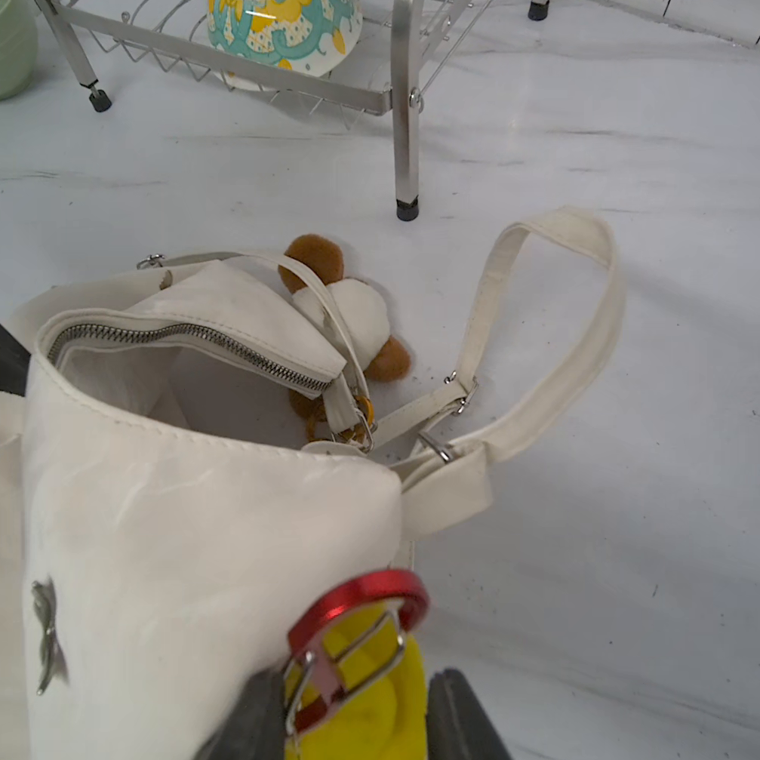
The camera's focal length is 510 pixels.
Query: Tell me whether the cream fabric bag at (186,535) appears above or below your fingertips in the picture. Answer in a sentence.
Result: In the picture, the cream fabric bag at (186,535) is above the fingertips.
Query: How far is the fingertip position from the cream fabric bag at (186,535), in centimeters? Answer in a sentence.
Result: The gap between the jaw tips and the cream fabric bag at (186,535) is about 4.5 cm.
